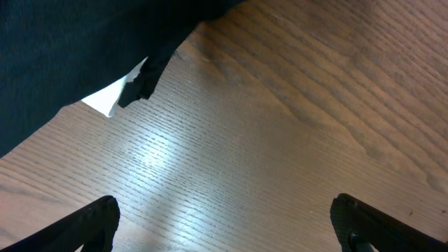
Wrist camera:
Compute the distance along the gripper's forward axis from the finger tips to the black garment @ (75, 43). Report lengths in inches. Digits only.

1.4

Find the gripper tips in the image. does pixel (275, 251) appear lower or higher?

lower

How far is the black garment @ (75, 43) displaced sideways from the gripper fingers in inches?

left 2.6

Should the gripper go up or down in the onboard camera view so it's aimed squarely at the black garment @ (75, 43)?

up

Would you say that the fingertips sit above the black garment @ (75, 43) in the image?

no

